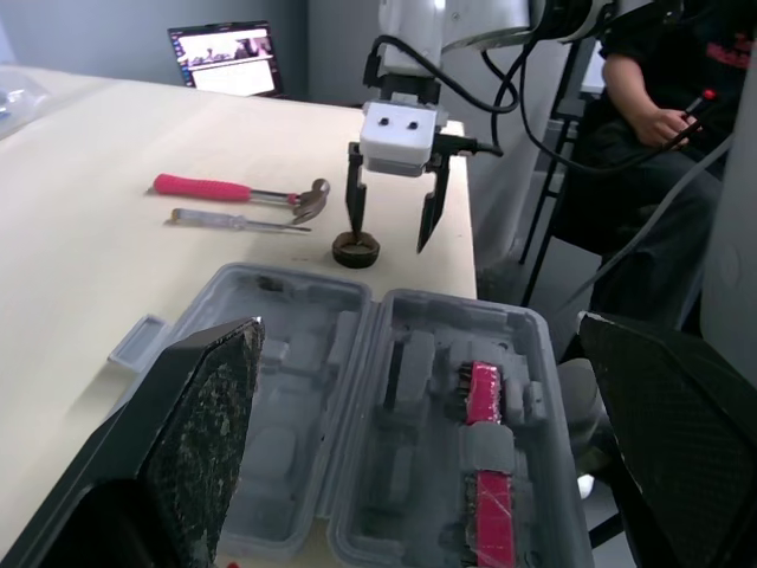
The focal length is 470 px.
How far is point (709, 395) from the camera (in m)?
0.064
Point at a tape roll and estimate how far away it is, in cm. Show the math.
Pixel: (354, 250)
Endpoints: (331, 249), (380, 249)
Size in pixels = 380 - 331 = 49 px
Actual size: about 4.1 cm
Distance = focal length * actual size / size in pixels = 470 * 4.1 / 49 = 39.3 cm
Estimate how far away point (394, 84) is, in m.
0.330
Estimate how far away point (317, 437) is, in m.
0.243
